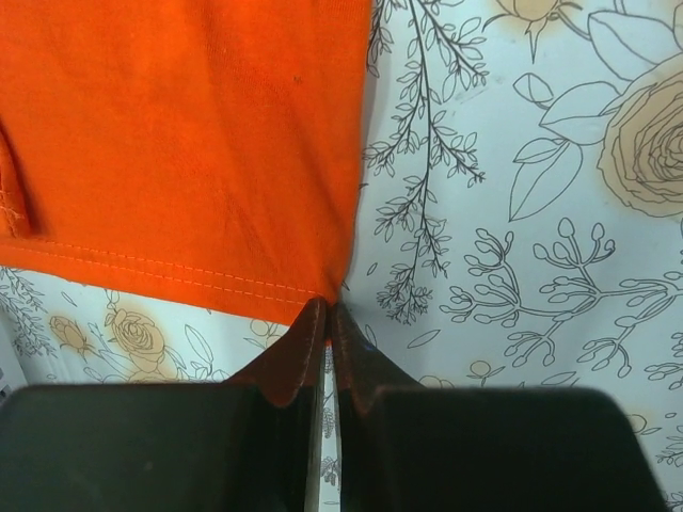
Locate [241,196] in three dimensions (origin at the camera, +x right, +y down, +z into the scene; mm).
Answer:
(-30, -21, 138)

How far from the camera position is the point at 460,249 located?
0.425ft

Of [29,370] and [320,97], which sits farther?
[29,370]

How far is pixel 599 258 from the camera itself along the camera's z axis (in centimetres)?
12.1

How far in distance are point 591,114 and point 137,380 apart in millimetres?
208

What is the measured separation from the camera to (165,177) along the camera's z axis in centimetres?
14.2

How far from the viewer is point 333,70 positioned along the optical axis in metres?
0.11

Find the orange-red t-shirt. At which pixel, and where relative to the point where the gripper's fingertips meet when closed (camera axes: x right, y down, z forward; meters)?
[181,139], offset (-0.047, -0.057, -0.015)

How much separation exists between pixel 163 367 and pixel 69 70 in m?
0.12

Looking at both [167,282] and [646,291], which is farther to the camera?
[167,282]

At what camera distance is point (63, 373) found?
0.692 feet

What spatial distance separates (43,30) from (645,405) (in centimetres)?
22.9

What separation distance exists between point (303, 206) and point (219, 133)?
0.113 feet

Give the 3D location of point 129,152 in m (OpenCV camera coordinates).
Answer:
(-0.069, -0.036, 0.140)

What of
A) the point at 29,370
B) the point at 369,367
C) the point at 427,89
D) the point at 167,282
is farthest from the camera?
the point at 29,370

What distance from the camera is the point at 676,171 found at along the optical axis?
0.347 ft

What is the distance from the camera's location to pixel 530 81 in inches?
4.10

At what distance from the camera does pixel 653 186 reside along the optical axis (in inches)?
4.27
